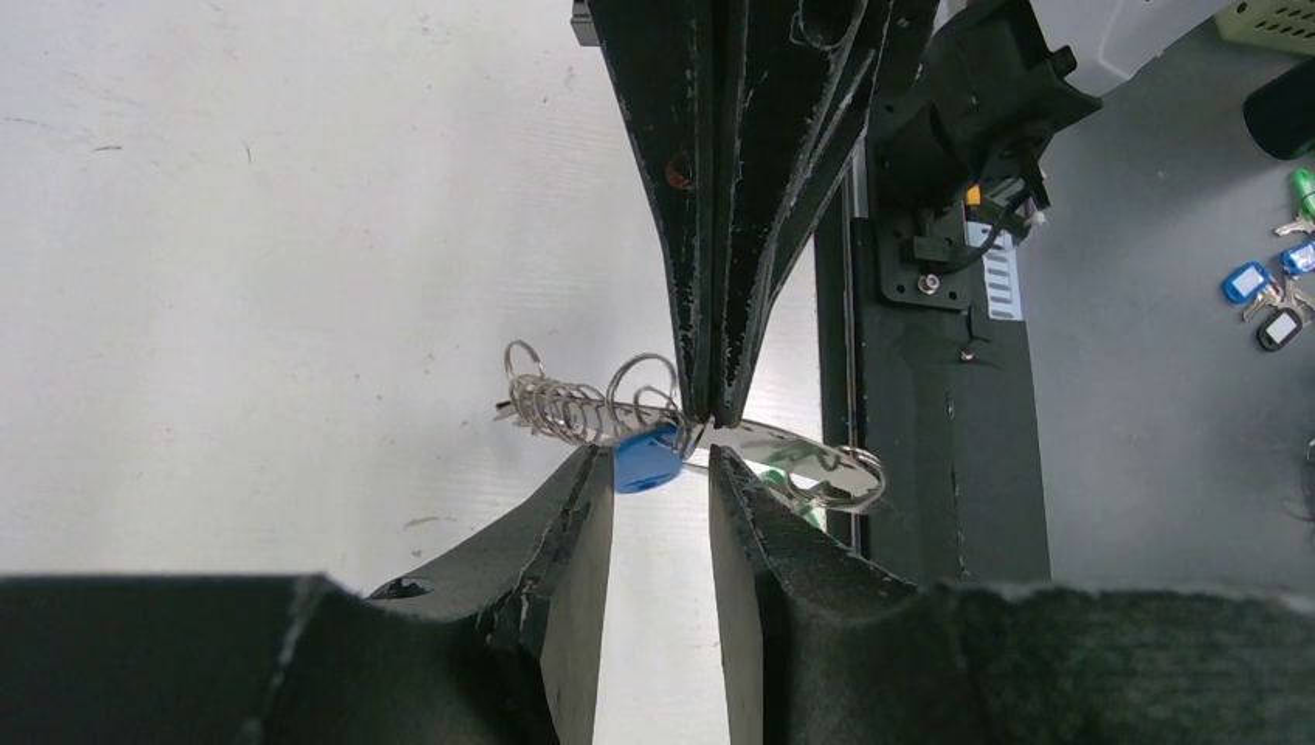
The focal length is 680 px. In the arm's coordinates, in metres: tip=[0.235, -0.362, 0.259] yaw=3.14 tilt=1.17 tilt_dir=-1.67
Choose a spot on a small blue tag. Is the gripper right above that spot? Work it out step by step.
Small blue tag: pixel (650, 446)
Spot straight below the gripper: (648, 470)
Error right in the image ≈ 0.000 m
Error up in the image ≈ 0.006 m
Image right, in the arm's axes = (cos(yaw), sin(yaw)) = (cos(3.14), sin(3.14)) = (-1.000, 0.002)
Image up, in the arm's axes = (-sin(yaw), cos(yaw)) = (-0.002, -1.000)
Move = error right × image right + error up × image up = 0.000 × (-1.000, 0.002) + 0.006 × (-0.002, -1.000) = (0.000, -0.006) m
Goal = tip + move = (0.235, -0.362) + (0.000, -0.006) = (0.235, -0.368) m
Length of the move = √(0.000² + (-0.006)²) = 0.006 m
Lined up (within 0.02 m)? 0.006 < 0.02, so yes
